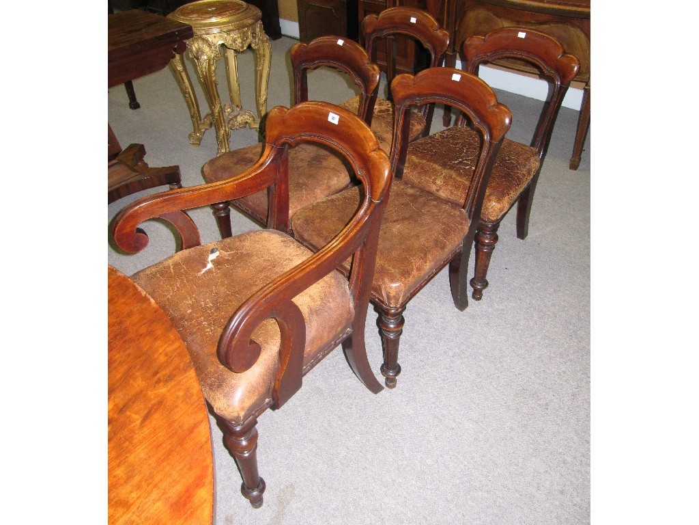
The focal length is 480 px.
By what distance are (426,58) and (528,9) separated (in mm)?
1024

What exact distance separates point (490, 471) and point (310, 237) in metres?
0.87

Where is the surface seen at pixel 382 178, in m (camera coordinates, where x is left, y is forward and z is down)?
(-0.07, 1.02, -0.18)

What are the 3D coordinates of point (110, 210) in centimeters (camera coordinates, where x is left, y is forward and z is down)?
(125, 248, -27)

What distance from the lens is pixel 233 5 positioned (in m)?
2.52

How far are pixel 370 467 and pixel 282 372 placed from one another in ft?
1.79

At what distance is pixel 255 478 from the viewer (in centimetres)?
121

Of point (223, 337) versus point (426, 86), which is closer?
point (223, 337)

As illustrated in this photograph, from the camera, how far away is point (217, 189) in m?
1.17

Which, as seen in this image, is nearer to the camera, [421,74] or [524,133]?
[421,74]

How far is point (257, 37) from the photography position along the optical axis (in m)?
2.58

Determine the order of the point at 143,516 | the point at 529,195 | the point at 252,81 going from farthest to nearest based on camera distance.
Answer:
1. the point at 252,81
2. the point at 529,195
3. the point at 143,516

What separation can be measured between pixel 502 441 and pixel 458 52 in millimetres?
2319

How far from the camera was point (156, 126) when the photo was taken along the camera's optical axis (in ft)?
10.5

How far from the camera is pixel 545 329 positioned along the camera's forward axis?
1.77 metres

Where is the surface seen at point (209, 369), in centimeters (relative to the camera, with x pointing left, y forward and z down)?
(29, 100, 23)

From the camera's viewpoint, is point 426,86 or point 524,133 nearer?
point 426,86

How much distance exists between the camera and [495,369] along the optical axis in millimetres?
1641

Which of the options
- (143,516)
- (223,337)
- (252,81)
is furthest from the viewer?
(252,81)

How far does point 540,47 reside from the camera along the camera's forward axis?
1.67 metres

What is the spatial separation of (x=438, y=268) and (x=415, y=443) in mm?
539

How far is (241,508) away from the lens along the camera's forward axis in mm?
1304

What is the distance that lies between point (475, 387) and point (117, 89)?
3.58 meters
